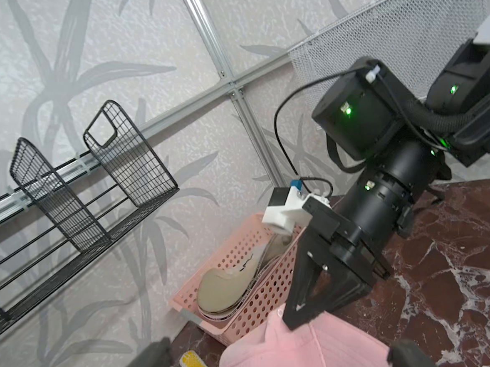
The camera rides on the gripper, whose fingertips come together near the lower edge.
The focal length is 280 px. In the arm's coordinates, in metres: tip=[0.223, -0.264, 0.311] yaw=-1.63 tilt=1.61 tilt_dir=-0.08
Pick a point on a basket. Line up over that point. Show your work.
Basket: pixel (270, 289)
Where the gripper would land: below the image
Error right in the image: about -0.134 m
Error up in the image: about 0.347 m
Image right, in the arm's axes = (cos(yaw), sin(yaw)) = (cos(-1.63), sin(-1.63)) = (-0.059, -0.998)
Image up, in the arm's axes = (-sin(yaw), cos(yaw)) = (0.998, -0.059)
Move = error right * image right + error up * image up = -0.134 * (-0.059, -0.998) + 0.347 * (0.998, -0.059) = (0.354, 0.113) m
New position = tip + move = (0.223, -0.264) + (0.354, 0.113) = (0.577, -0.151) m
Distance to move = sqrt(0.354^2 + 0.113^2) = 0.372 m
Lined up before moving (within 0.02 m)? 0.372 >= 0.02, so no
